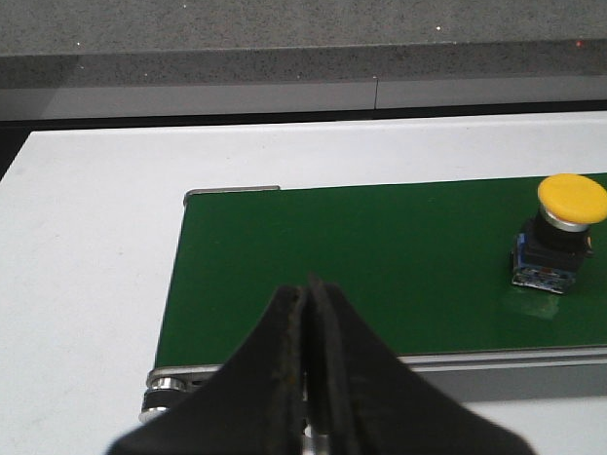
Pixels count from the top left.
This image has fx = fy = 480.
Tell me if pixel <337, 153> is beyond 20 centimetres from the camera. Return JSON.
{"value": true}
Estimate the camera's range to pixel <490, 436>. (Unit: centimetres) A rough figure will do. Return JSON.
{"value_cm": 6}
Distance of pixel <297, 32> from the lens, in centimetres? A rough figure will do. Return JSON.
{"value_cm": 52}
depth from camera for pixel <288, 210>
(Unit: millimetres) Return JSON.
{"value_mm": 378}
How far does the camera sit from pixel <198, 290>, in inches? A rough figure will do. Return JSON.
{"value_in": 13}
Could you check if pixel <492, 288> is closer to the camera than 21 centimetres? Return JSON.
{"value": false}
